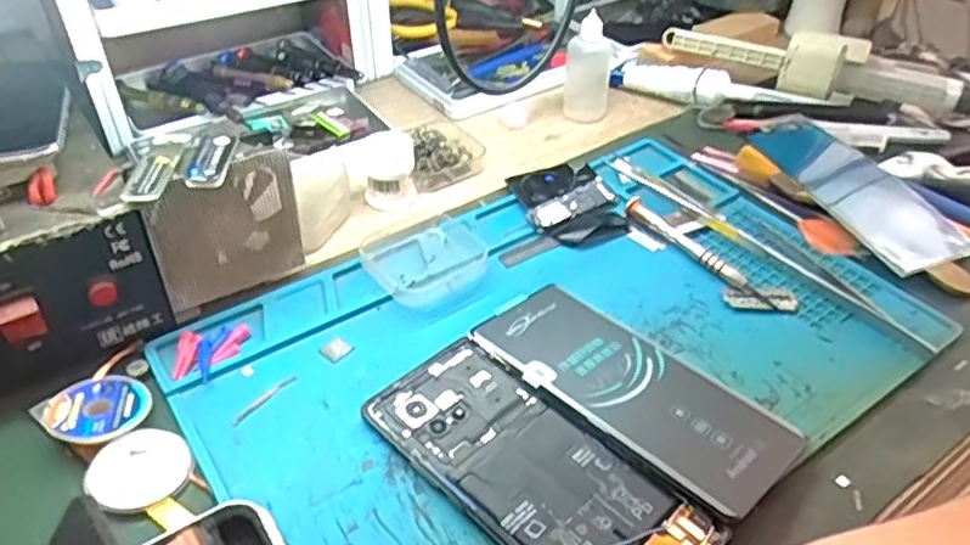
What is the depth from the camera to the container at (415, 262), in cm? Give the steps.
Edges: (372, 279), (485, 243)
Real size parallel to the image plane ~ 7.1 cm
Apparent size = sqrt((485 - 372)**2 + (279 - 243)**2) = 119 px
Focal length ~ 750 px
Distance = focal length * real size / apparent size = 750 * 7.1 / 119 = 44.7 cm
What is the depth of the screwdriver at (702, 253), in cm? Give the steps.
Edges: (626, 202), (776, 310)
Real size parallel to the image plane ~ 11.4 cm
Apparent size = sqrt((776 - 626)**2 + (310 - 202)**2) = 185 px
Distance = focal length * real size / apparent size = 750 * 11.4 / 185 = 46.2 cm
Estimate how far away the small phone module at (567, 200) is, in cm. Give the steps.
Edges: (507, 180), (629, 228)
Real size parallel to the image plane ~ 8.8 cm
Apparent size = sqrt((629 - 507)**2 + (228 - 180)**2) = 131 px
Distance = focal length * real size / apparent size = 750 * 8.8 / 131 = 50.4 cm
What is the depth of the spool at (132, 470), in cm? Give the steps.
Edges: (86, 494), (186, 442)
Real size parallel to the image plane ~ 5.1 cm
Apparent size = sqrt((186 - 86)**2 + (494 - 442)**2) = 113 px
Distance = focal length * real size / apparent size = 750 * 5.1 / 113 = 33.8 cm
